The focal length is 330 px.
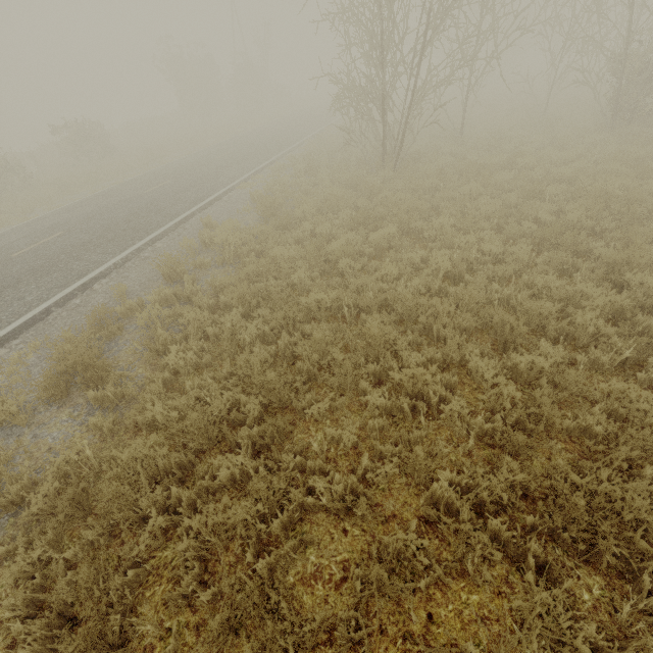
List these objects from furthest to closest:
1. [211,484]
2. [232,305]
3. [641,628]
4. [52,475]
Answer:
[232,305] → [52,475] → [211,484] → [641,628]

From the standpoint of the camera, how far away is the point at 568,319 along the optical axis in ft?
16.7

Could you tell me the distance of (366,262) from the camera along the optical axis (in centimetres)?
741

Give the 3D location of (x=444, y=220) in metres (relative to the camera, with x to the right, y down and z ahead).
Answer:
(2.87, -2.57, 7.95)

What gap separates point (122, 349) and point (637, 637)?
24.0 ft

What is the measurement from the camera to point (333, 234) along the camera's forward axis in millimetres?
8828

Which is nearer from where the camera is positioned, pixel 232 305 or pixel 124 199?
pixel 232 305

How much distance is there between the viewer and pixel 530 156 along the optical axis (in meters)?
10.8

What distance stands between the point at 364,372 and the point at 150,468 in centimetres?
291

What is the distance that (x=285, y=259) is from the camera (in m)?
7.58

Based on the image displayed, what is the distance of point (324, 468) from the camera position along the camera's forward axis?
3.82 meters

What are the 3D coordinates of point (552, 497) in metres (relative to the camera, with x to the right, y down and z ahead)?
(2.12, 1.61, 3.07)

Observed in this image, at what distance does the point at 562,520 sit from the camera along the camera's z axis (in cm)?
304

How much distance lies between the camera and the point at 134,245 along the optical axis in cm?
954

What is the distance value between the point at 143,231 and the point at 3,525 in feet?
28.7

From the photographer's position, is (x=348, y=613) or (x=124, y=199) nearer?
(x=348, y=613)

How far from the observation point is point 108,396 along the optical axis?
4938 mm

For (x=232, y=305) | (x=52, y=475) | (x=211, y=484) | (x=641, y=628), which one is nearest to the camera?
(x=641, y=628)

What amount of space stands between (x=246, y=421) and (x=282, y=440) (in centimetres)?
58

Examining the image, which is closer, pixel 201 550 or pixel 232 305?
pixel 201 550

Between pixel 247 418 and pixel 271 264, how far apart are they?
3949 mm
